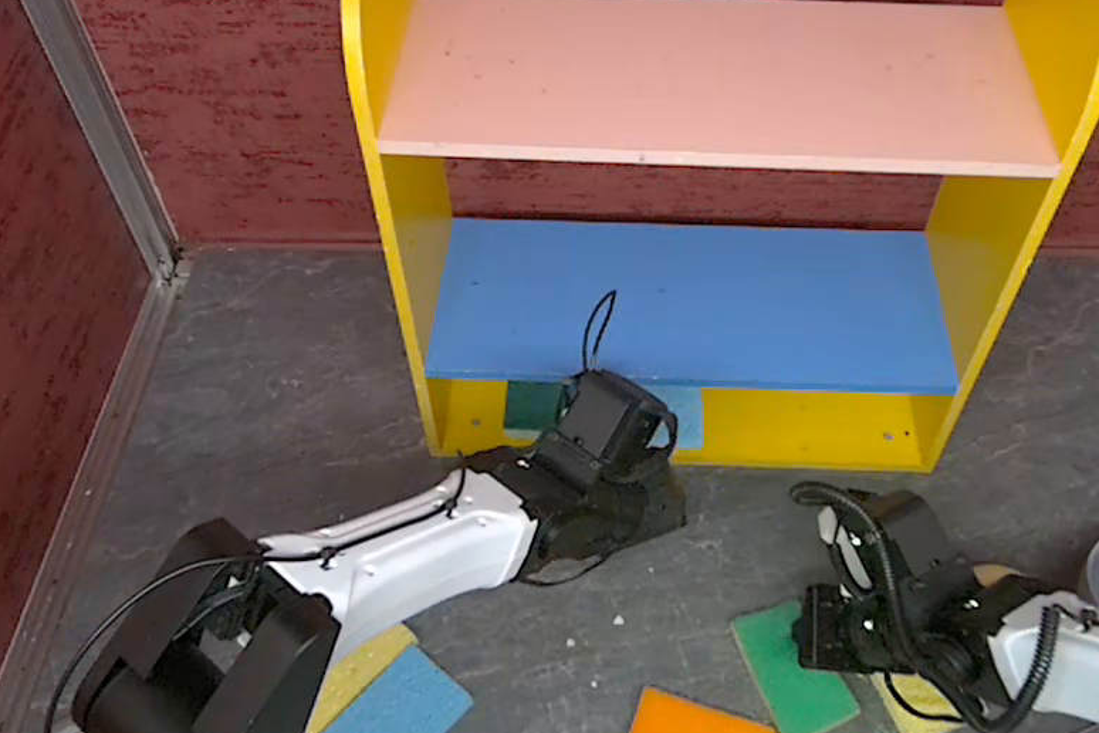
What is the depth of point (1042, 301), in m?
1.203
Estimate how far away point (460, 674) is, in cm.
90.3
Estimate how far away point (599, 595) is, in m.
0.955
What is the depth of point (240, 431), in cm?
107.4
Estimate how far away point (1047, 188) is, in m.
0.752
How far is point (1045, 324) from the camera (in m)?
1.182
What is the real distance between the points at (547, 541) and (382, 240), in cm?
29.5
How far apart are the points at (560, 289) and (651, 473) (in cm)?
25.8
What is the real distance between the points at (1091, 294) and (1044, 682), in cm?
75.7
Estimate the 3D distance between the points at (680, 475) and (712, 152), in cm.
40.2
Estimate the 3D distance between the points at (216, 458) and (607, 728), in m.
0.487
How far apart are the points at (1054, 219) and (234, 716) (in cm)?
64.7
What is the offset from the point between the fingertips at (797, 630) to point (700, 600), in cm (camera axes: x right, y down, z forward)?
-8.3, -1.9, 3.4
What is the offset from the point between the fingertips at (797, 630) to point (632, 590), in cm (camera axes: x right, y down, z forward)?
-14.7, -2.6, 4.2
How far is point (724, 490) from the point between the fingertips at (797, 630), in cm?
17.5
